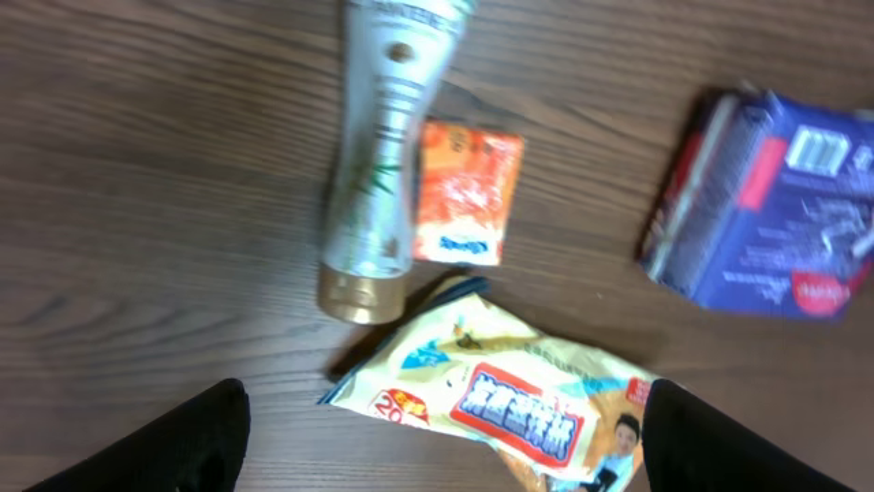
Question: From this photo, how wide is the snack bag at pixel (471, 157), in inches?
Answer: 2 in

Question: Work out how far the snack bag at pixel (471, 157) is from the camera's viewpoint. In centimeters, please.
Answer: 23 cm

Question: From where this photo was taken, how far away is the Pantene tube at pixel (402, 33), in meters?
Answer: 0.18 m

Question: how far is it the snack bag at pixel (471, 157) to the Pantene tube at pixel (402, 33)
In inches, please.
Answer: 3 in

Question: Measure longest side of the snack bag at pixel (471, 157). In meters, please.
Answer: 0.07 m

